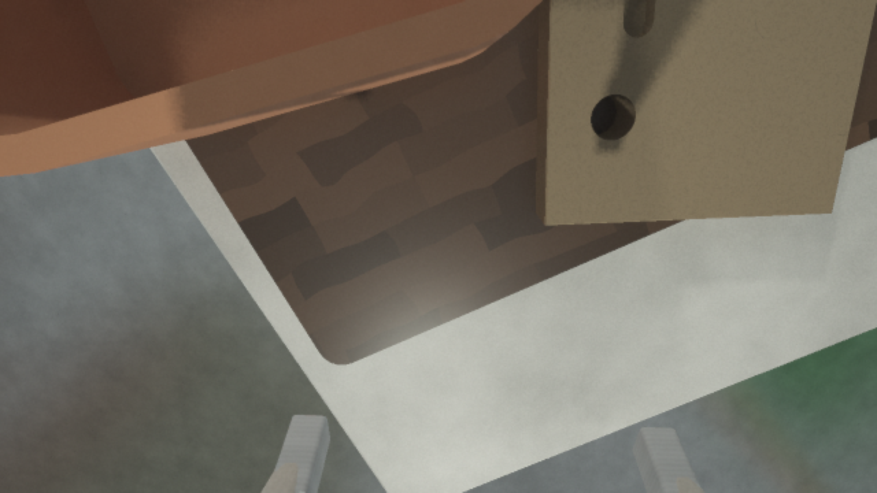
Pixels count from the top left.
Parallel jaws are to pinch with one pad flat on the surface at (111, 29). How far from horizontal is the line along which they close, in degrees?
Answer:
Approximately 90°.
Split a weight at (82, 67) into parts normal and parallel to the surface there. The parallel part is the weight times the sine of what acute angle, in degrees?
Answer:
Approximately 90°.
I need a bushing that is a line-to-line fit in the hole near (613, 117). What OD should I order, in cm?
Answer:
Approximately 1.5 cm.
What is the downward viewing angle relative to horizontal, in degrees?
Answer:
Approximately 72°.
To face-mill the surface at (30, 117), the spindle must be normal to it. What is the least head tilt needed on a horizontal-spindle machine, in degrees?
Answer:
Approximately 0°.
